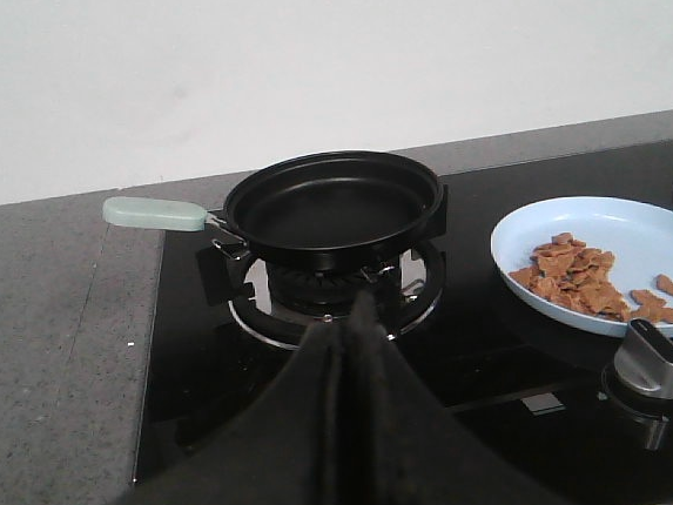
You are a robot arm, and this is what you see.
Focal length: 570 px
1. distance from the surface at (40, 466) to the surface at (614, 34)? Round it. Write numbers in words.
seventy-five centimetres
2. distance from the surface at (148, 315) to the surface at (344, 431)? Round it. Write numbers in words.
forty-one centimetres
3. distance from the surface at (658, 482) to the surface at (591, 142)? Round it. Write numbers in words.
forty-nine centimetres
4. How far back is the surface at (591, 142) relative to the surface at (148, 315), as seen by the camera? Round it. Write numbers in words.
twenty-three centimetres
5. Which is the far one, the surface at (273, 312) or the surface at (614, 34)?
the surface at (614, 34)
6. In this image, which is closer: the surface at (344, 431) or the surface at (658, 482)?
the surface at (344, 431)
7. Checking: how far is the surface at (40, 466) from my camera right now? Round it. Write numbers in words.
thirty-six centimetres
